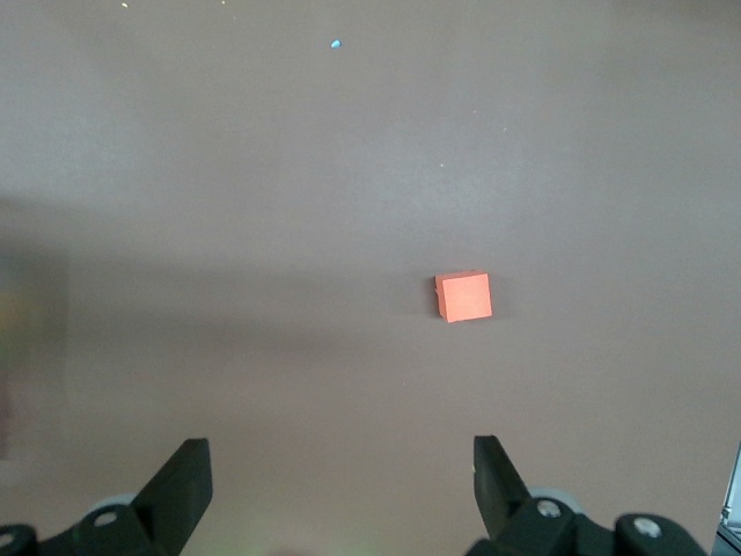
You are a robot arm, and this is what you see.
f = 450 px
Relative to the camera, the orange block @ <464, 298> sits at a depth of 61 cm.
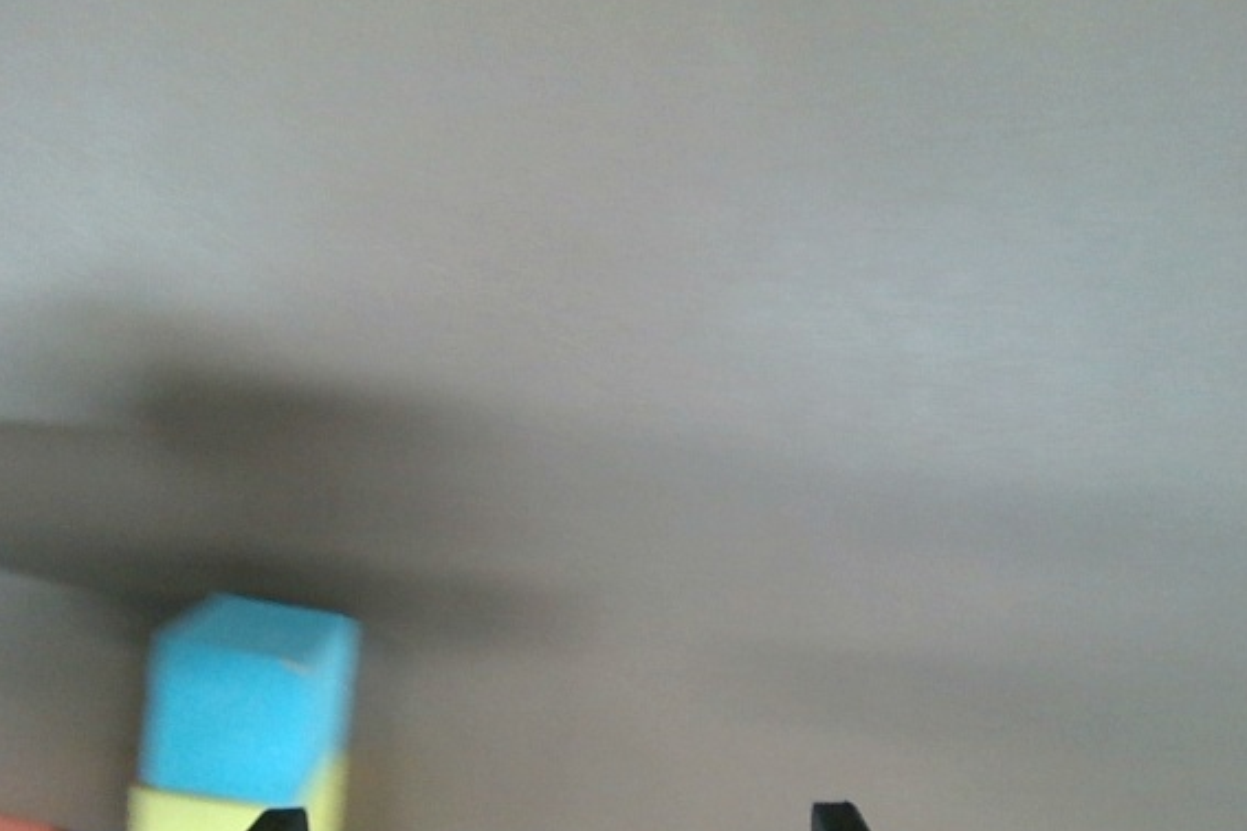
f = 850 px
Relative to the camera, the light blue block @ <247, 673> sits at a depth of 32 cm.
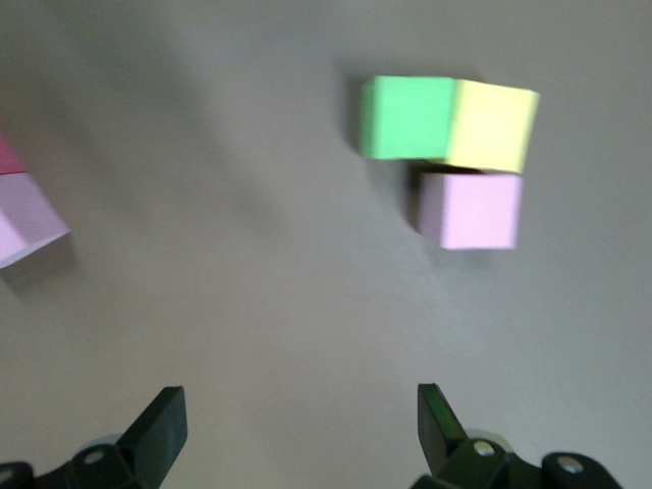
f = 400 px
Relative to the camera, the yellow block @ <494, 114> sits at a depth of 30 cm.
